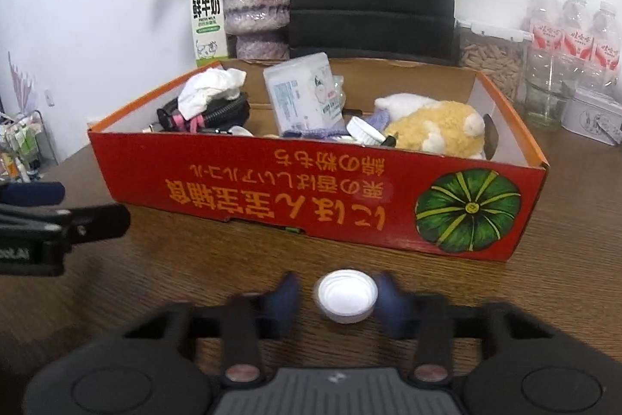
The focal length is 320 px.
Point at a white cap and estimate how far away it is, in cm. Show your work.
Pixel: (345, 295)
Opposite edges: (345, 269), (345, 323)
Span in pixels = 323 - 269 = 54 px
Physical span ≈ 2.7 cm
Depth = focal length · physical span / span in pixels = 320 · 2.7 / 54 = 16.0 cm
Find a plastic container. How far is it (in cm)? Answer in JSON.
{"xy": [492, 50], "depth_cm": 38.2}
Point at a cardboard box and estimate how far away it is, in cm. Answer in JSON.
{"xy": [379, 196], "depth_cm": 17.2}
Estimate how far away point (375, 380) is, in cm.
5.4
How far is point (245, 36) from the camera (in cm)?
48.6
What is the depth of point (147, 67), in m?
0.73
